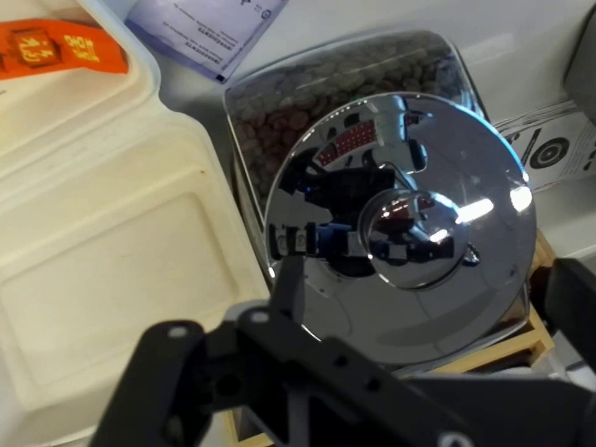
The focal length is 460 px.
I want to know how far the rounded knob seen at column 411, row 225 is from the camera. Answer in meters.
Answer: 0.200 meters
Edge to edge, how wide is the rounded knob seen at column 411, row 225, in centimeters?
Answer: 4.5 centimeters
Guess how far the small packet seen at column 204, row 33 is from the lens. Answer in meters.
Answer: 0.262 meters
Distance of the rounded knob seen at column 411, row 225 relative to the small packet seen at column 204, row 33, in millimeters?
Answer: 168 millimeters
